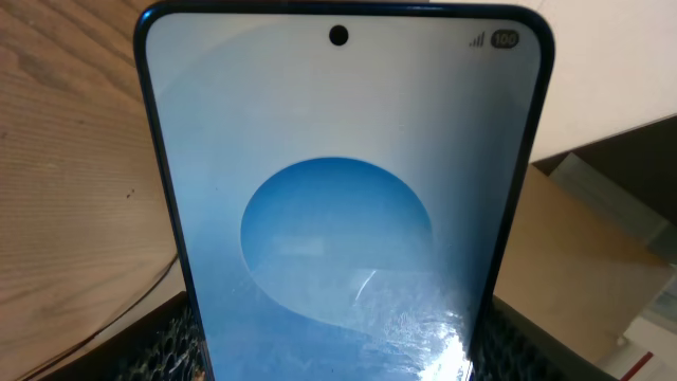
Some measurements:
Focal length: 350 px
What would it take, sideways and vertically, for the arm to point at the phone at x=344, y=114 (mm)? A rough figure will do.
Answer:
2 mm to the right, 56 mm up
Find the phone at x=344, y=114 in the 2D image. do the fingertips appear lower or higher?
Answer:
lower
